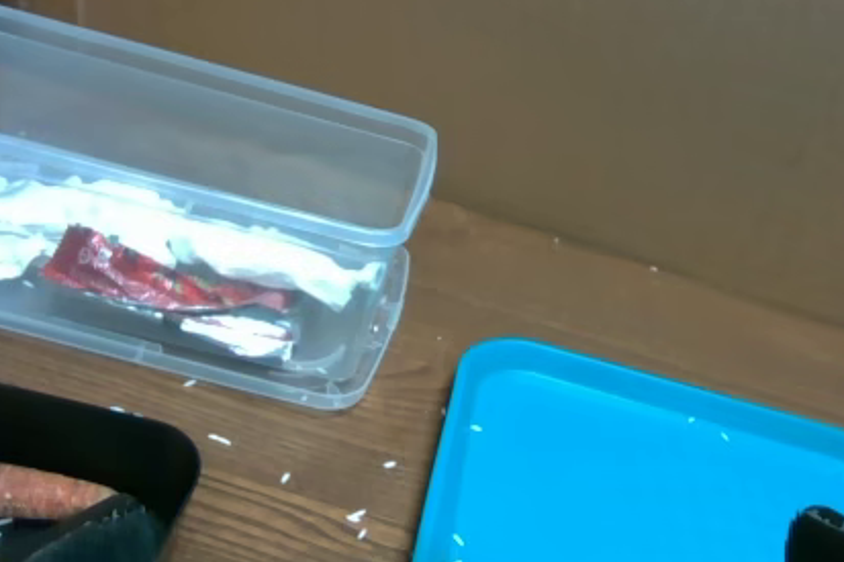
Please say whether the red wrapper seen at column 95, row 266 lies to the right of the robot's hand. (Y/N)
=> N
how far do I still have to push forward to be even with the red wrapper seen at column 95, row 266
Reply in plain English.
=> Along where the gripper points, the separation between its tips and the red wrapper seen at column 95, row 266 is 9.1 inches.
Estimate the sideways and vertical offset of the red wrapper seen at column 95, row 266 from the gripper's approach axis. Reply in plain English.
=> The alignment correction needed for the red wrapper seen at column 95, row 266 in the end effector's frame is 7.4 inches to the left and 2.3 inches down.
